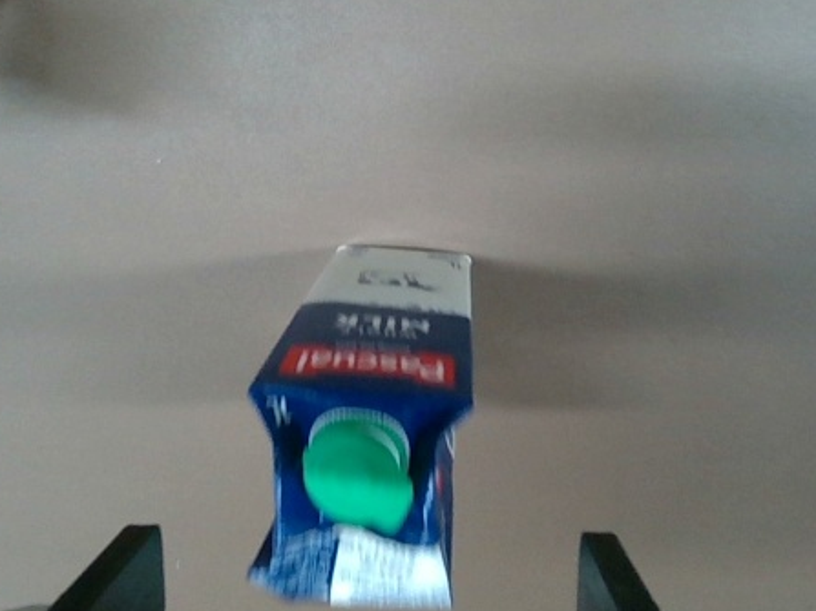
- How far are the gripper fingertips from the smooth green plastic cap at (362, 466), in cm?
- Approximately 4.8 centimeters.
